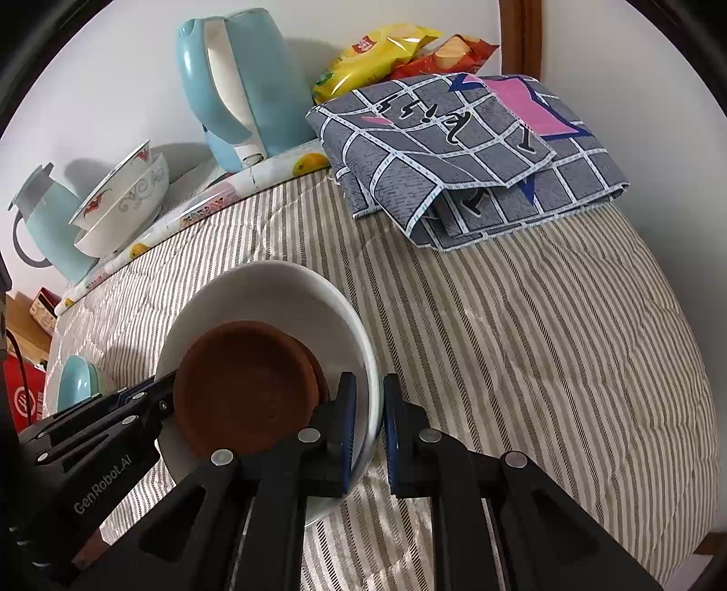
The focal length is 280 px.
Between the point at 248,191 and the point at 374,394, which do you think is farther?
the point at 248,191

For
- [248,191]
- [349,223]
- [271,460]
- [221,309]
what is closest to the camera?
[271,460]

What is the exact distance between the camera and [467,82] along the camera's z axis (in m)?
0.185

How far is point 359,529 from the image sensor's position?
0.387 feet

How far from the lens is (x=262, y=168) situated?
0.802 feet

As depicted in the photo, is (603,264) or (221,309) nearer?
(221,309)

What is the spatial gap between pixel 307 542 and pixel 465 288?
0.607ft

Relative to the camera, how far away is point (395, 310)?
0.581ft

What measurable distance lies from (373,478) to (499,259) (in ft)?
0.534

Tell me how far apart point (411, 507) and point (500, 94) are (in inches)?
13.07

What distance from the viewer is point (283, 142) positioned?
0.856 feet

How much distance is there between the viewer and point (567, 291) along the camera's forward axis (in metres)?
0.161

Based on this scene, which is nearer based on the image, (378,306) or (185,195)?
(378,306)

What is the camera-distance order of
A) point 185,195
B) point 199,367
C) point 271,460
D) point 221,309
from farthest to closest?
point 185,195
point 221,309
point 199,367
point 271,460

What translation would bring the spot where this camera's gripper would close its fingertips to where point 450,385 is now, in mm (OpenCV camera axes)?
(45, 6, 20)

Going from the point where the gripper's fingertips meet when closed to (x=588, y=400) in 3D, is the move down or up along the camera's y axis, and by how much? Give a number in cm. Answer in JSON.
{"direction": "down", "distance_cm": 1.9}

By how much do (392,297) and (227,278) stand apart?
0.335 feet

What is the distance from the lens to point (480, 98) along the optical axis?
0.189 m

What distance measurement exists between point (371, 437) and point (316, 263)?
0.146 meters

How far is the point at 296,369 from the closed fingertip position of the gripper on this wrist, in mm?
37

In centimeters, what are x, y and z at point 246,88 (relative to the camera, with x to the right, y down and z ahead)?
(-12.4, -22.3, 19.6)

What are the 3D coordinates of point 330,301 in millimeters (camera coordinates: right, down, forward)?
(-17, -4, 119)

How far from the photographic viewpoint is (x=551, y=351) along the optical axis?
145mm

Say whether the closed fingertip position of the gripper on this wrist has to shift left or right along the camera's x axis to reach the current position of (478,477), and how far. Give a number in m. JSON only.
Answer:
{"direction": "right", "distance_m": 0.030}

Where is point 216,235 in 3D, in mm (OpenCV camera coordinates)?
(-157, -77, 250)

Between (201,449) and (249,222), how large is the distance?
21.5 cm

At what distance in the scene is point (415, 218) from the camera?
0.489 ft
